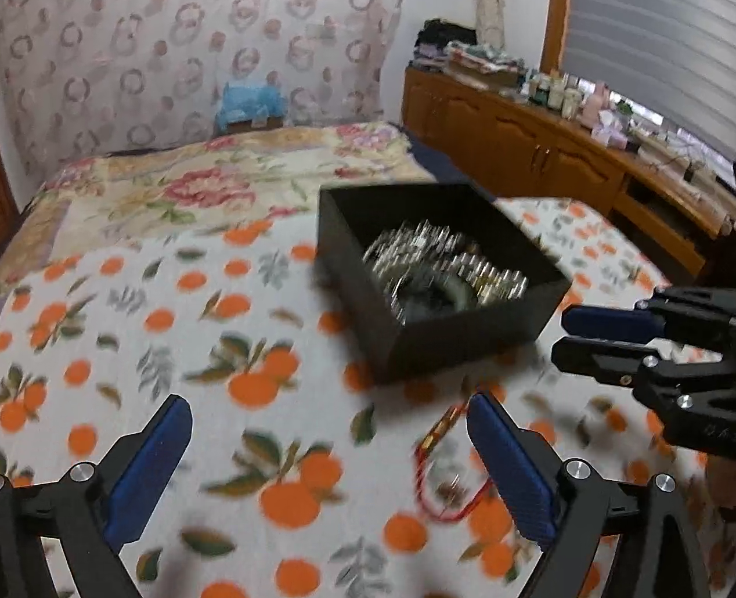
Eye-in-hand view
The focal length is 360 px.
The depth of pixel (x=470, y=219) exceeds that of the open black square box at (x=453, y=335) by 103 mm.
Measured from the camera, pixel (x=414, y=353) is 179 mm away.
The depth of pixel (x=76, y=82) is 1114 mm.
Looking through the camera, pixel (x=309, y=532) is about 134 mm away.
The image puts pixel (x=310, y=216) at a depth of 303 mm.
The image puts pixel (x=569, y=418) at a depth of 193 mm.
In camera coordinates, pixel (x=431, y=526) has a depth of 142 mm.
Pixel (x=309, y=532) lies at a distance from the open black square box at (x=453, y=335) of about 119 mm.
